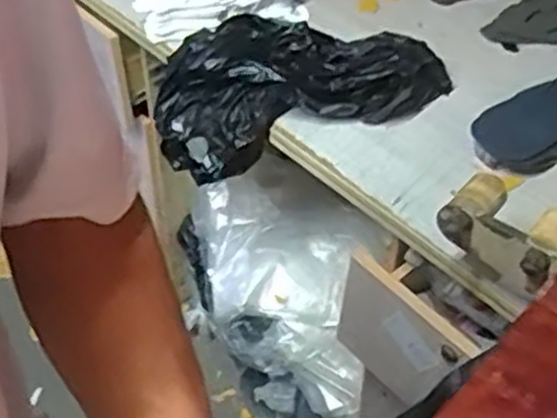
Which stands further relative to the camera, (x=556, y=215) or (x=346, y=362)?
(x=346, y=362)

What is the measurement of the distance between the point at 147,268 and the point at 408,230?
506 mm

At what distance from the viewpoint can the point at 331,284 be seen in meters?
1.317

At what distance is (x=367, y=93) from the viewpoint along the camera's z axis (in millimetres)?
964

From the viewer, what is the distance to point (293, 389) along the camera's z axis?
1461 mm

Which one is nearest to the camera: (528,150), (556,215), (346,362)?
(556,215)

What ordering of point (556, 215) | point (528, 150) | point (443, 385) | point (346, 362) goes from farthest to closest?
point (346, 362) → point (528, 150) → point (443, 385) → point (556, 215)

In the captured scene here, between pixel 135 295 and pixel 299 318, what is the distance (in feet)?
2.987

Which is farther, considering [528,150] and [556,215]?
[528,150]

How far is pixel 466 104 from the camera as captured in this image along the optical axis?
1.021 metres

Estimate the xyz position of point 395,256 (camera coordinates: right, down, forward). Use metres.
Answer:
(0.145, 0.059, 0.986)

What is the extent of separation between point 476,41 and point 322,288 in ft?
1.513

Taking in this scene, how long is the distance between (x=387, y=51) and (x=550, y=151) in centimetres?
22.7

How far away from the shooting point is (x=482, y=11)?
1175mm

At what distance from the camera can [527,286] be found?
73.2 cm

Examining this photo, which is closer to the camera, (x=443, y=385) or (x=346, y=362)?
(x=443, y=385)

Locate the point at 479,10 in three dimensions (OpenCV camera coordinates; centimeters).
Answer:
(29.3, -29.0, 117.9)

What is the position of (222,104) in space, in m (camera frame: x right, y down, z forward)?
(-0.073, -0.137, 1.038)

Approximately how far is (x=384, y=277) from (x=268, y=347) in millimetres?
486

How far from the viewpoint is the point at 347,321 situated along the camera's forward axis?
0.989 meters

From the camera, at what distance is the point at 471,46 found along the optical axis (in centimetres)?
111.3

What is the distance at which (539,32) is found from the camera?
114.3 cm

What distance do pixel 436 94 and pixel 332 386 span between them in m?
0.516
